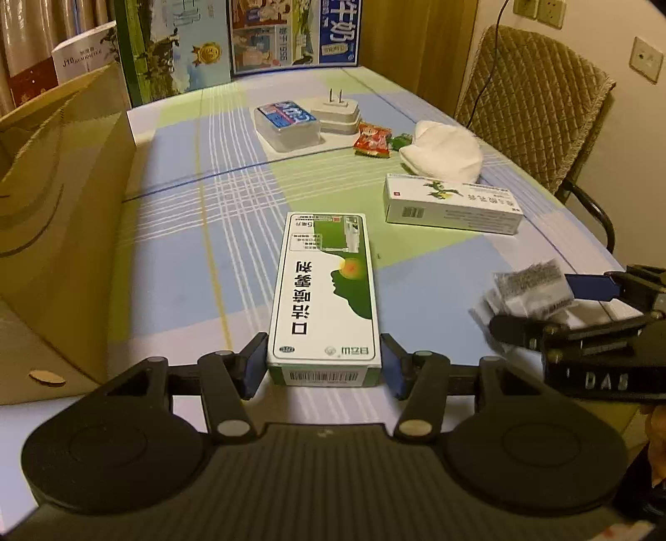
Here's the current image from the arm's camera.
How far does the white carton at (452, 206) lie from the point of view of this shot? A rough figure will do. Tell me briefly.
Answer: I'd estimate 24cm.
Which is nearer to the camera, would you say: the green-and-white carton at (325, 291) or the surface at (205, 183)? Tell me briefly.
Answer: The green-and-white carton at (325, 291), I think.
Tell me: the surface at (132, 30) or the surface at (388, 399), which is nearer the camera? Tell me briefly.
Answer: The surface at (388, 399) is nearer.
